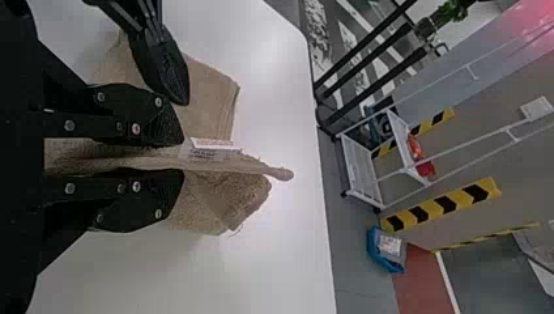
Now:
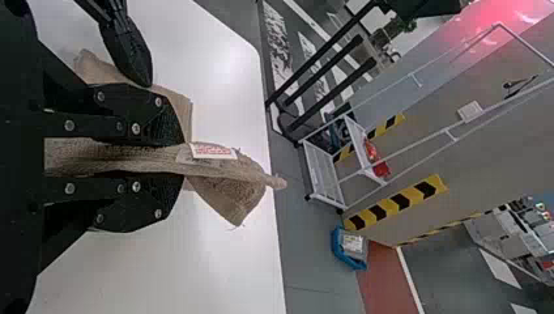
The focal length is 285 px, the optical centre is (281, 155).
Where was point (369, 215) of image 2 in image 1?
[409, 216]
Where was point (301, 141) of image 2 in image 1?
[338, 135]
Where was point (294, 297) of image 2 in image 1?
hidden
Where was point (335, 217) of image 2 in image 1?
[371, 217]
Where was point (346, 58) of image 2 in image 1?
[389, 50]
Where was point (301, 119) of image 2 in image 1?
[339, 112]
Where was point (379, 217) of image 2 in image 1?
[420, 220]
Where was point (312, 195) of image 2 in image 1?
[349, 192]
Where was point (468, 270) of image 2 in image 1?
[515, 282]
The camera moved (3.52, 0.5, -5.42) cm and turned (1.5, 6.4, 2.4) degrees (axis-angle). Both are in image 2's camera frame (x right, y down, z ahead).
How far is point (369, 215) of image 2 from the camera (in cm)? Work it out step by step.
In image 1: (409, 216)
Lens distortion: small
Without the rotation = (409, 216) rotated by (-1.5, -6.4, -2.4) degrees = (375, 216)
Disparity in x = 375 - 369 = 6 px, too small to triangulate
Depth ≈ 216.5 cm
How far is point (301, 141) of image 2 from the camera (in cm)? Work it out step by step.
In image 1: (338, 135)
Lens distortion: small
Without the rotation = (338, 135) rotated by (-1.5, -6.4, -2.4) degrees = (305, 141)
Disparity in x = 305 - 301 = 4 px, too small to triangulate
Depth ≈ 241.0 cm
